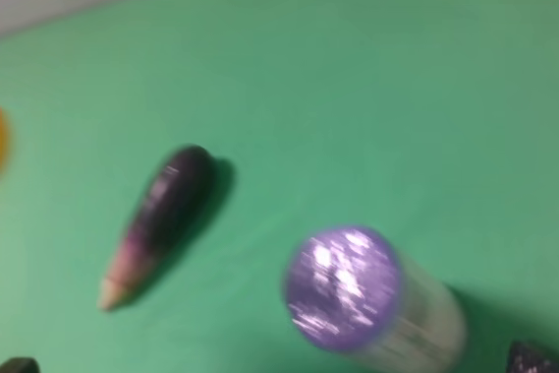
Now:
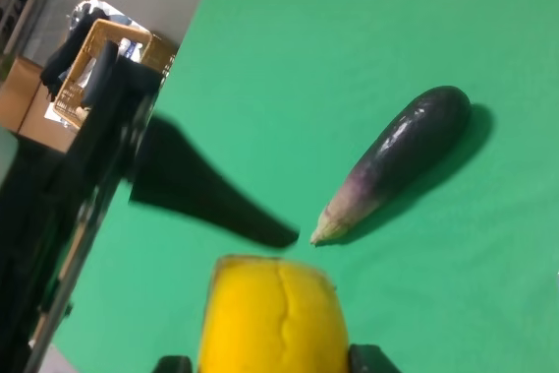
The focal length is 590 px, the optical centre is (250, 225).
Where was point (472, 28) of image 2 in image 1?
[205, 95]
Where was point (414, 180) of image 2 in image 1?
[181, 232]
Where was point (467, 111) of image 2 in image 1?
[211, 165]
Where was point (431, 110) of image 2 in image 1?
[180, 167]
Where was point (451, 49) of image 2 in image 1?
[192, 115]
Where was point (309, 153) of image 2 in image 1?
[86, 225]
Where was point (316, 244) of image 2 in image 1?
[106, 311]
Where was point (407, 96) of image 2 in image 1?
[163, 160]
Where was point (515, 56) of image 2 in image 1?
[241, 115]
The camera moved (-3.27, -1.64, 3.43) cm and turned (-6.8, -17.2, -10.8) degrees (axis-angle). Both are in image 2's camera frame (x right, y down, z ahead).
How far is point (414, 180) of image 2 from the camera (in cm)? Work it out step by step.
In image 1: (181, 232)
Lens distortion: small
Corrected for the turn = (181, 232) rotated by (6.8, 17.2, 10.8) degrees = (366, 165)
Parallax in x = 366 - 414 = -48 px
Pixels from centre = 366 - 250 = 116 px
Depth = (focal length * move right - pixels from centre * move ahead) / parallax = (590 * (-3.27) - 116 * 3.43) / (-48) = (-1929.3 - 397.88) / (-48) = -2327.18 / (-48) = 48.5 cm
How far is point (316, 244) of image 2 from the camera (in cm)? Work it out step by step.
In image 1: (106, 311)
Lens distortion: small
Corrected for the turn = (106, 311) rotated by (6.8, 17.2, 10.8) degrees = (279, 228)
Parallax in x = 279 - 316 = -37 px
Pixels from centre = 279 - 250 = 29 px
Depth = (focal length * move right - pixels from centre * move ahead) / parallax = (590 * (-3.27) - 29 * 3.43) / (-37) = (-1929.3 - 99.47) / (-37) = -2028.77 / (-37) = 54.8 cm
